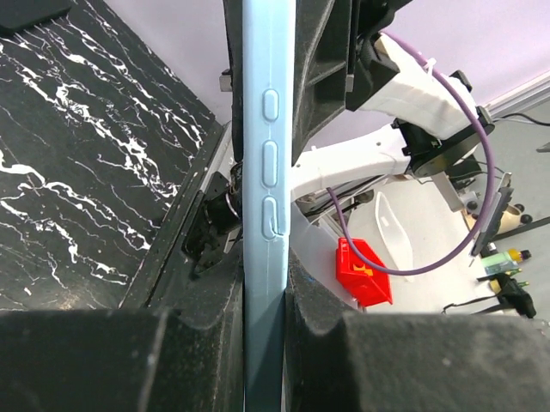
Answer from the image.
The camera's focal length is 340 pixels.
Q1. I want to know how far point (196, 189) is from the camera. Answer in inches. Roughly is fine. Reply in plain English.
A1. Seen from the camera, point (196, 189) lies at a depth of 23 inches.

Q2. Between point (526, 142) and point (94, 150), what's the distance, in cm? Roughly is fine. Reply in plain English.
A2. The distance from point (526, 142) to point (94, 150) is 350 centimetres.

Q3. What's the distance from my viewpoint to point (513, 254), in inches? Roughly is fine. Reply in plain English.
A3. Point (513, 254) appears at a camera distance of 90 inches.

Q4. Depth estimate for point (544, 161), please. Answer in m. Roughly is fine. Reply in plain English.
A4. The camera is separated from point (544, 161) by 2.70 metres.

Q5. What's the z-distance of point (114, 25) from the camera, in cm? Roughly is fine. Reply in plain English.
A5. The distance between the lens and point (114, 25) is 59 centimetres.

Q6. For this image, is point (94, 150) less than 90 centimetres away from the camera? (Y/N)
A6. Y

